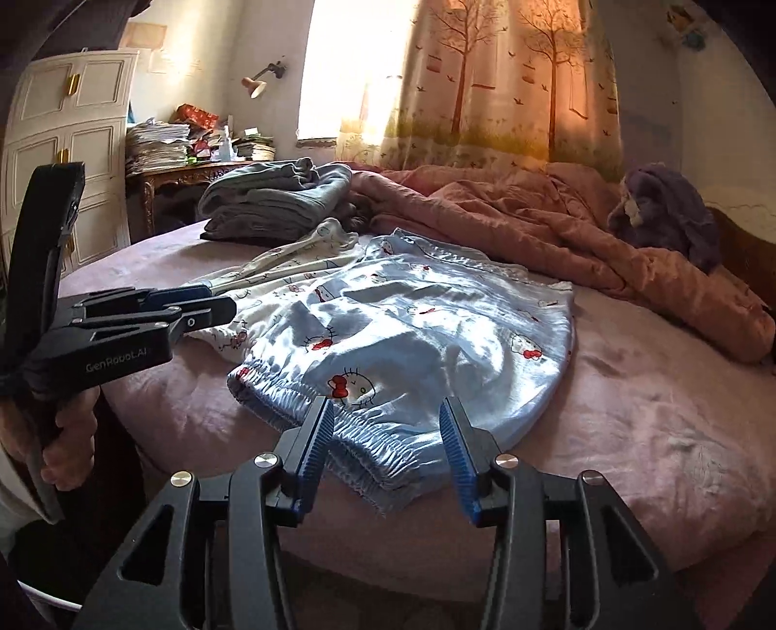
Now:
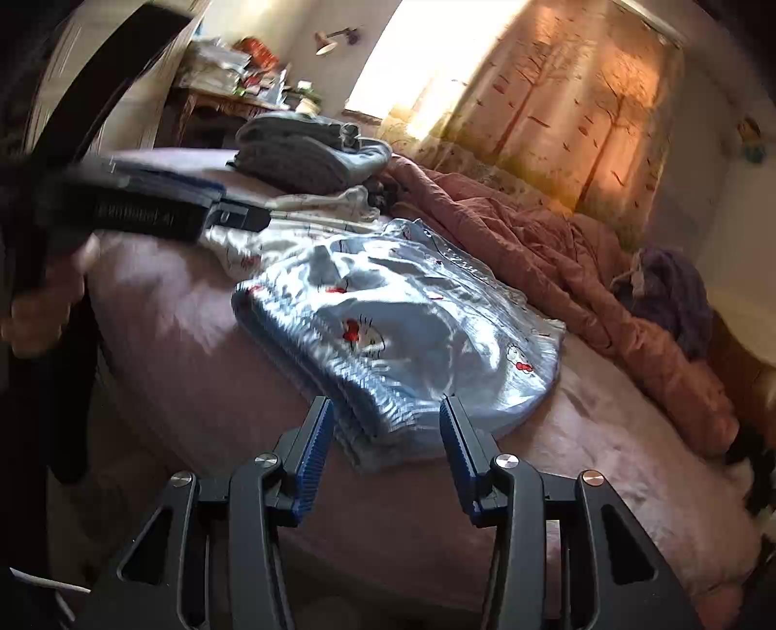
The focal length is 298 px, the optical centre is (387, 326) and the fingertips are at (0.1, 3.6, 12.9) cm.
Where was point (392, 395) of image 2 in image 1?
[390, 440]
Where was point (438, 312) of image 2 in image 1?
[424, 335]
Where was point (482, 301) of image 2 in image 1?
[477, 294]
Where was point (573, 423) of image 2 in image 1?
[600, 393]
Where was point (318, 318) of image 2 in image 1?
[305, 385]
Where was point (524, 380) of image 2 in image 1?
[535, 369]
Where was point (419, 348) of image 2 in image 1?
[412, 379]
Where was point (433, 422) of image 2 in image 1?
[437, 454]
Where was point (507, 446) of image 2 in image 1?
[525, 447]
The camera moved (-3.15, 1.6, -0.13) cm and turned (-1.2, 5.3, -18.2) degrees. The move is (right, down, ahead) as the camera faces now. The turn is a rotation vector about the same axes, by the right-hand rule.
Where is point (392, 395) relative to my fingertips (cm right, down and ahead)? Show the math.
Same point in image 1: (390, 440)
Lens distortion: small
Without the rotation = (390, 440) rotated by (1.2, -5.3, 18.2) degrees = (328, 425)
Parallax in x = 328 - 392 = -64 px
Pixels from centre = 328 - 387 = -59 px
Depth = (focal length * move right - pixels from centre * move ahead) / parallax = (298 * (-3.15) - (-59) * (-0.13)) / (-64) = (-938.7 - 7.67) / (-64) = -946.37 / (-64) = 14.8 cm
Right of the camera = (x - centre x) * depth / focal length = (392 - 387) * 14.8 / 298 = 0.2 cm
Down from the camera = (y - centre y) * depth / focal length = (395 - 326) * 14.8 / 298 = 3.4 cm
From the fingertips = (right, down, depth) - fingertips = (0.2, 3.4, 14.8) - (0.1, 3.6, 12.9) = (0.1, -0.2, 1.9) cm
Between the fingers? no
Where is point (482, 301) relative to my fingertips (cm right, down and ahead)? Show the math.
Same point in image 1: (477, 294)
Lens distortion: small
Without the rotation = (477, 294) rotated by (1.2, -5.3, 18.2) degrees = (454, 313)
Parallax in x = 454 - 482 = -28 px
Pixels from centre = 454 - 387 = 67 px
Depth = (focal length * move right - pixels from centre * move ahead) / parallax = (298 * (-3.15) - 67 * (-0.13)) / (-28) = (-938.7 - (-8.71)) / (-28) = -929.99 / (-28) = 33.2 cm
Right of the camera ~ 11.0 cm
Down from the camera ~ -3.0 cm
From the fingertips = (right, down, depth) - fingertips = (11.0, -3.0, 33.2) - (0.1, 3.6, 12.9) = (10.9, -6.6, 20.3) cm
Between the fingers? no
